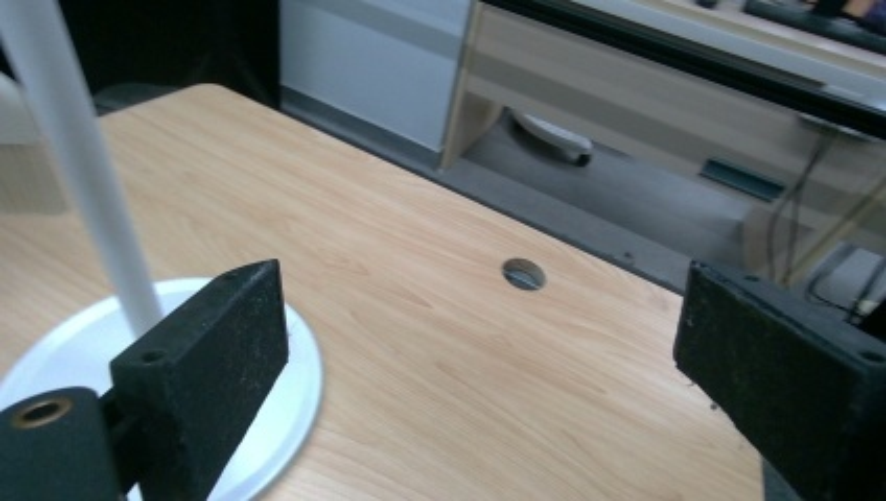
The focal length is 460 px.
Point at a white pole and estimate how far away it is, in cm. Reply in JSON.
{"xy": [38, 46], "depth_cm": 15.9}
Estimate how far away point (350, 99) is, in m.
1.755
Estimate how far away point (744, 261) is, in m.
1.633
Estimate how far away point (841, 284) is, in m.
1.422
